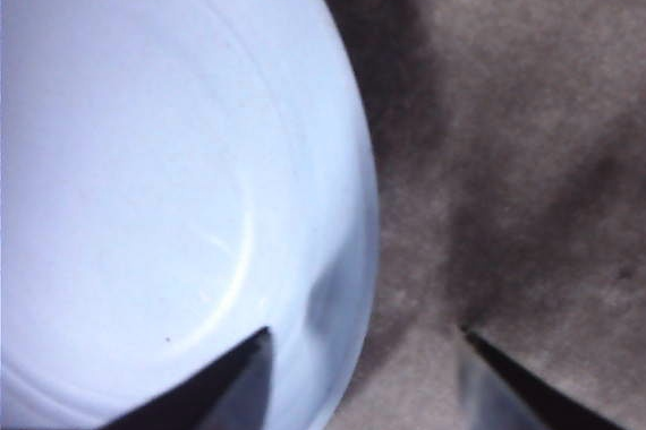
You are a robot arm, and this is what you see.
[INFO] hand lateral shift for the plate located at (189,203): 6 centimetres to the left.
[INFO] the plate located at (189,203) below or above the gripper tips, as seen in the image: Above.
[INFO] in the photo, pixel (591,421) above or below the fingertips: Below.
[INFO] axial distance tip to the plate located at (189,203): 3 centimetres.
